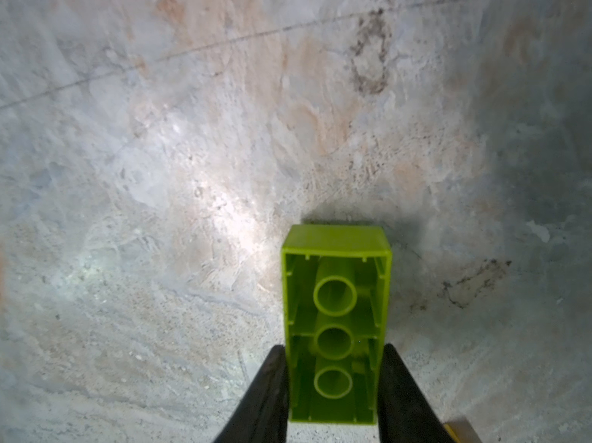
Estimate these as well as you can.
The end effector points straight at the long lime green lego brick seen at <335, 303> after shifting 0.2 centimeters to the right and 2.7 centimeters up.
